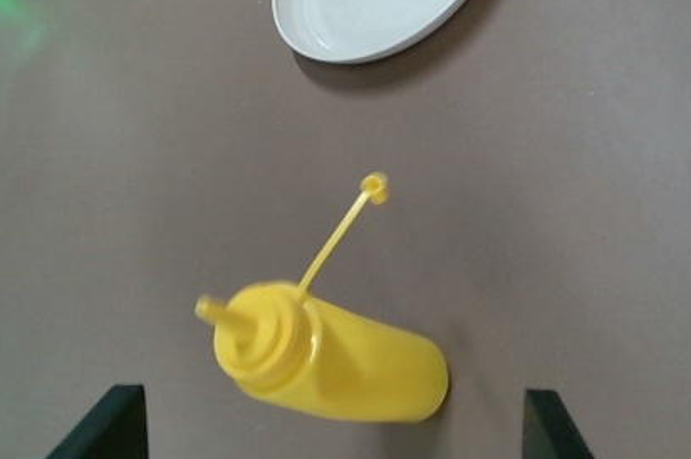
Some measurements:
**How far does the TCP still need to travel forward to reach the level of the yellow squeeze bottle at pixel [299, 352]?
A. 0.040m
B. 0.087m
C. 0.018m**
B. 0.087m

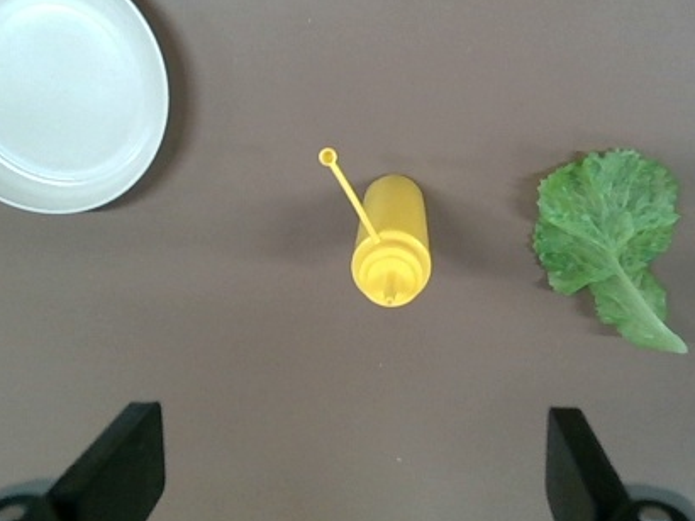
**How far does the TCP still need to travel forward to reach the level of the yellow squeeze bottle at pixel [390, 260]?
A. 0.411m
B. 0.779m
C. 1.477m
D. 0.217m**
D. 0.217m

